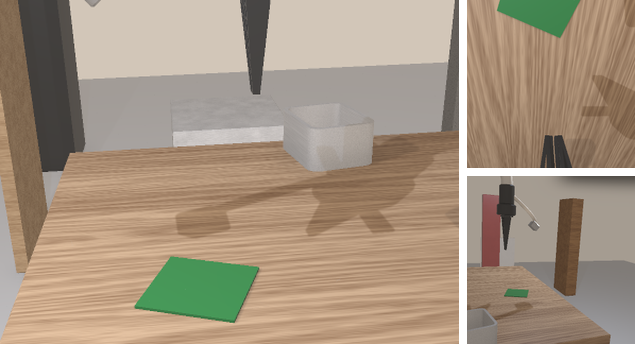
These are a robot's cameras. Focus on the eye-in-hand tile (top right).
> What advance is still needed to bring the fingertips level with the tile?
A) 9.2 cm B) 17.4 cm
B
> Which way is the tile from the fingertips, left or right, and how far?
0.5 cm to the left
